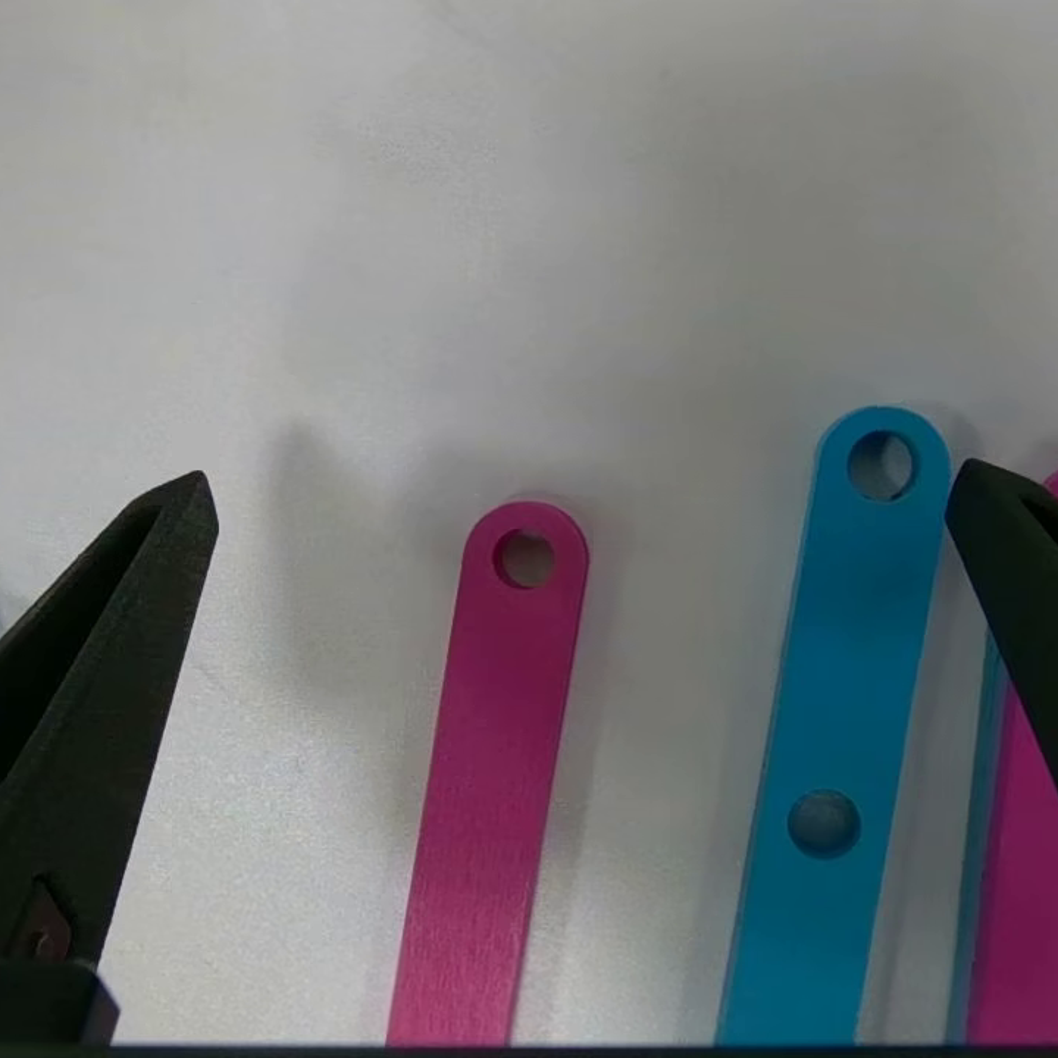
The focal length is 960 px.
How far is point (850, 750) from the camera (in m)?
0.133
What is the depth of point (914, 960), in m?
0.138
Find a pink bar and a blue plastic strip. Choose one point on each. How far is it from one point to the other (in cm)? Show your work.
Pink bar: pixel (517, 622), depth ~ 13.9 cm
Blue plastic strip: pixel (870, 538), depth ~ 13.4 cm
Offset in the image plane ~ 5.1 cm
Depth offset = 13.9 - 13.4 = 0.5 cm
Distance = sqrt(offset in the image plane**2 + depth offset**2) = sqrt(5.1**2 + 0.5**2) = 5.1 cm
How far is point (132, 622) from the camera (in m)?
0.097
